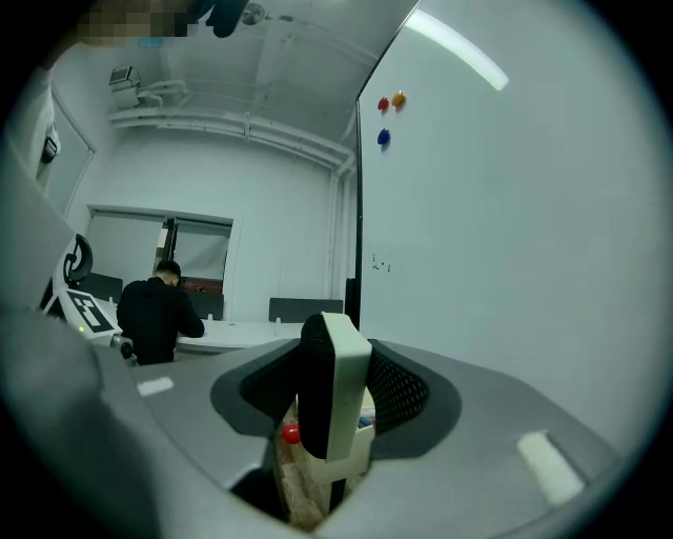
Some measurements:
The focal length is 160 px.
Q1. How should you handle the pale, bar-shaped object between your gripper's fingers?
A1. Grip it gently but securely.

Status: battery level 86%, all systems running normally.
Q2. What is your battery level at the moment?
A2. 86%

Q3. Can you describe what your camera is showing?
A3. A fisheye view past your gripper shows a pale object between its fingers, a large whiteboard on the right, and a person in dark clothing at a white desk in a white room.

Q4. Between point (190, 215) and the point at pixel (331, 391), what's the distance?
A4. 81.0 inches

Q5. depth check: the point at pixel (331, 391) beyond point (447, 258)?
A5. no

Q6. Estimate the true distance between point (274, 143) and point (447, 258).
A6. 85.4 inches

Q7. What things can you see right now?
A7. I can see a whiteboard, coloured magnets, a person in black, a white desk, dark desk dividers, ceiling pipes, a small red ball-like object and my gripper holding a pale object.

